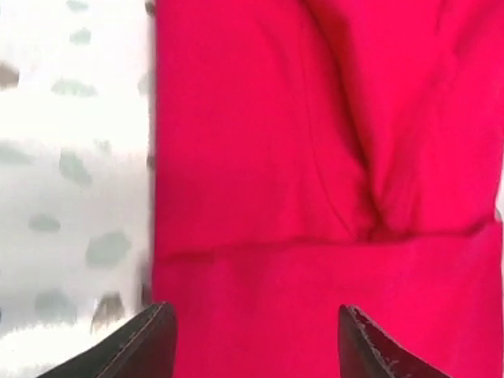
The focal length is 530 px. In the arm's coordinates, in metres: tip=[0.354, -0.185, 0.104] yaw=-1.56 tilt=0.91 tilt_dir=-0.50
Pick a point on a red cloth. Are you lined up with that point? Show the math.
Red cloth: at (339, 38)
Where the gripper would land if lowered straight down: (149, 269)
Gap right in the image ≈ 0.086 m
Gap up in the image ≈ 0.105 m
Image right, in the arm's axes = (cos(yaw), sin(yaw)) = (cos(-1.56), sin(-1.56)) = (0.011, -1.000)
Image up, in the arm's axes = (-sin(yaw), cos(yaw)) = (1.000, 0.011)
Move = gap right · image right + gap up · image up = 0.086 · (0.011, -1.000) + 0.105 · (1.000, 0.011) = (0.106, -0.085) m
Target = tip + move = (0.354, -0.185) + (0.106, -0.085) = (0.460, -0.270) m
Distance to move = √(0.106² + (-0.085)²) = 0.136 m
Lined up (within 0.02 m)? 0.136 ≥ 0.02, so no
